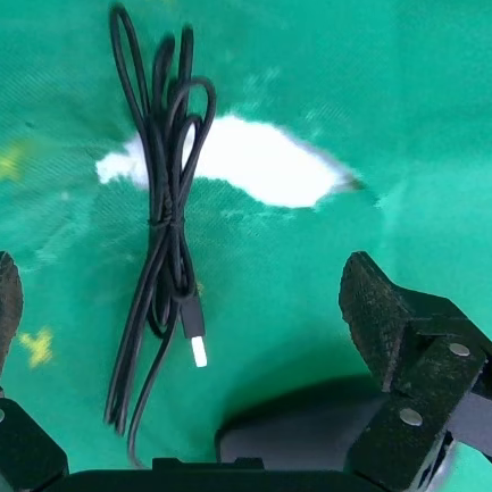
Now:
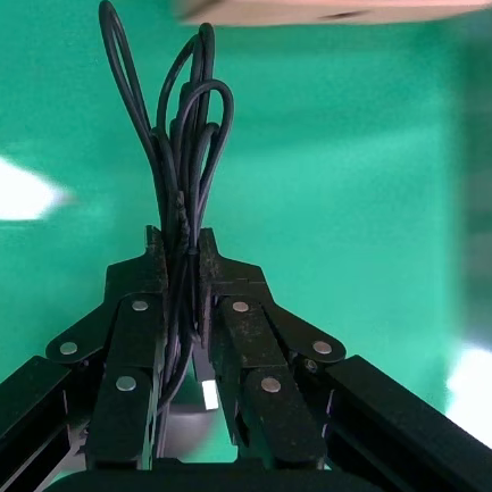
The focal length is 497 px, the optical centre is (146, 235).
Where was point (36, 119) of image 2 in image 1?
[330, 85]
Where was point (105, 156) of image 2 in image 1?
[400, 135]
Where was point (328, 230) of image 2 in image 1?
out of view
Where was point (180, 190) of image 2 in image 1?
moved
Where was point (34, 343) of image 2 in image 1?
[288, 355]
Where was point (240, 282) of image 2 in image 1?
on the gripper
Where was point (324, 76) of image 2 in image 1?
out of view
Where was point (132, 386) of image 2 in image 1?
on the gripper
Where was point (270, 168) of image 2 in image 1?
out of view
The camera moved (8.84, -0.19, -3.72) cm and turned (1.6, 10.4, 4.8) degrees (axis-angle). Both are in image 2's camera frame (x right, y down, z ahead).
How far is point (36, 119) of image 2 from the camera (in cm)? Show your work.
In image 1: (330, 85)
Lens distortion: small
Corrected for the turn = (330, 85) rotated by (-1.6, -10.4, -4.8) degrees = (220, 96)
Shift in x = 220 - 36 = 184 px
Pixels from centre = 220 - 146 = 74 px
Depth = (focal length · move right - pixels from centre · move ahead) / shift = (497 · 8.84 - 74 · (-3.72)) / 184 = (4393.48 - (-275.28)) / 184 = 4668.76 / 184 = 25.4 cm
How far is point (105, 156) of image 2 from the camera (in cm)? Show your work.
In image 1: (400, 135)
Lens distortion: small
Corrected for the turn = (400, 135) rotated by (-1.6, -10.4, -4.8) degrees = (286, 140)
Shift in x = 286 - 105 = 181 px
Pixels from centre = 286 - 146 = 140 px
Depth = (focal length · move right - pixels from centre · move ahead) / shift = (497 · 8.84 - 140 · (-3.72)) / 181 = (4393.48 - (-520.8)) / 181 = 4914.28 / 181 = 27.2 cm
